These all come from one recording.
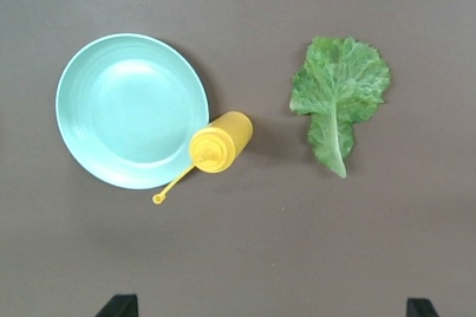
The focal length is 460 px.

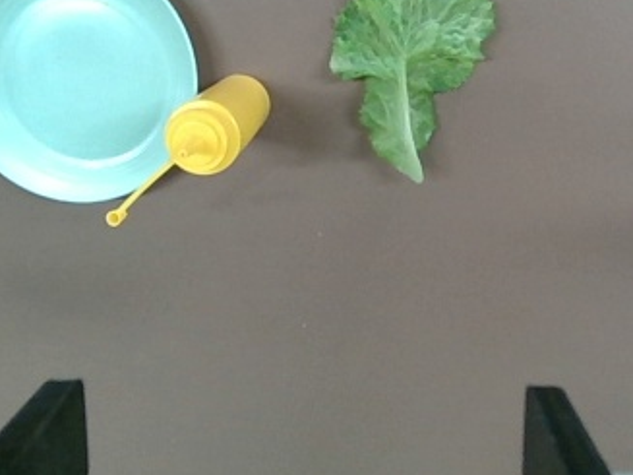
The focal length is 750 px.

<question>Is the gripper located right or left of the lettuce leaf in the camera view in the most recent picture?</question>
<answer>Left.</answer>
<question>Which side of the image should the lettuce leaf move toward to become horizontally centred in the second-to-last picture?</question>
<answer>Left.</answer>
